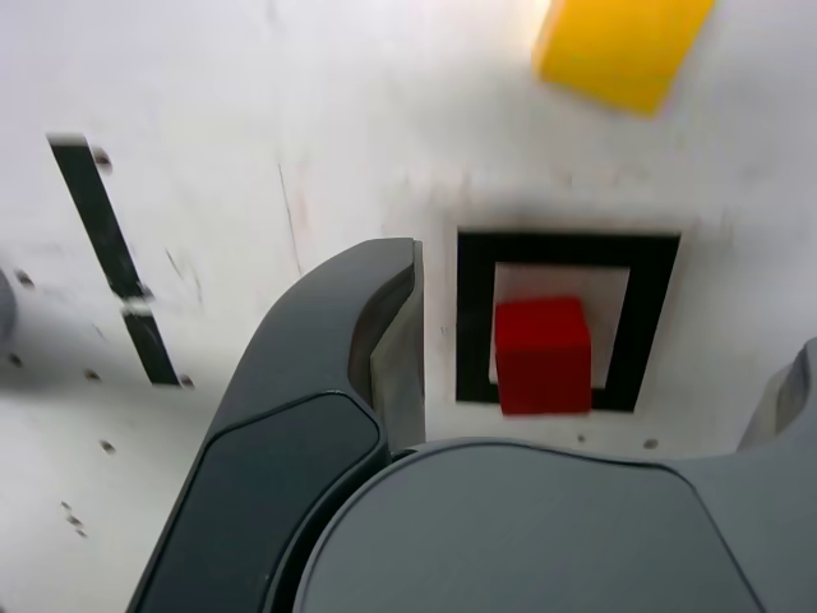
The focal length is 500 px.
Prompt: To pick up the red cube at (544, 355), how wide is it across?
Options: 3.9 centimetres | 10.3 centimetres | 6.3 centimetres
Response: 3.9 centimetres

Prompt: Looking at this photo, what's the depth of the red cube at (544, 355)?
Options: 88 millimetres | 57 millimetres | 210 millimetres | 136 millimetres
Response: 210 millimetres

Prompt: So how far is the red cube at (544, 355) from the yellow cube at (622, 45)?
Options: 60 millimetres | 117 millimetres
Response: 117 millimetres

